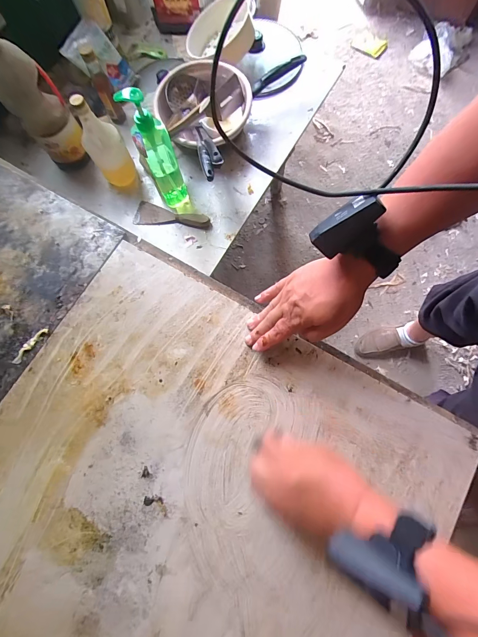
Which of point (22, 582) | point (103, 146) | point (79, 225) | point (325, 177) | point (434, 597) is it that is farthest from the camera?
point (325, 177)

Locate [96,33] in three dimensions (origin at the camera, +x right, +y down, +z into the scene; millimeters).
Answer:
(-364, -729, 747)

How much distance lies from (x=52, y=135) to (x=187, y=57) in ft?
1.469

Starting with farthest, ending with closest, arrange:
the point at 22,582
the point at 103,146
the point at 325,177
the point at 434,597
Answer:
the point at 325,177 → the point at 103,146 → the point at 22,582 → the point at 434,597

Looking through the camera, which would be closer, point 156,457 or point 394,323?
point 156,457

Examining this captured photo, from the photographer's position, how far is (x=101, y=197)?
2.543ft

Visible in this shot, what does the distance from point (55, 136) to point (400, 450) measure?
95.7cm

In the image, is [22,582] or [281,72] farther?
[281,72]

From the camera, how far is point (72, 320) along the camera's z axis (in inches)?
17.54

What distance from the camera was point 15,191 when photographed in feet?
1.653

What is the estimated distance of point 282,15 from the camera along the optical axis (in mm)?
1318

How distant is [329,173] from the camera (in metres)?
1.237

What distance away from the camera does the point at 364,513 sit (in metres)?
0.267

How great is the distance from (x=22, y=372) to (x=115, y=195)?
0.542 meters

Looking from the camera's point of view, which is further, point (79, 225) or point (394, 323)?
point (394, 323)

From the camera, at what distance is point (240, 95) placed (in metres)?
0.728

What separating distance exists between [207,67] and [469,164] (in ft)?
2.533

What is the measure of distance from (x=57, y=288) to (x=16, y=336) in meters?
0.093

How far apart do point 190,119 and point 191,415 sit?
0.702 meters

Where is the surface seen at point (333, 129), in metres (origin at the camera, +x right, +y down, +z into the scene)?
(0.413, -0.828, 1.277)

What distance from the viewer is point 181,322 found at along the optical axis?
44.1cm

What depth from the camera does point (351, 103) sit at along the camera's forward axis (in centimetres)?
129.0

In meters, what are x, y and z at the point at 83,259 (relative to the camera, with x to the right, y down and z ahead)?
(-0.250, -0.096, 0.472)
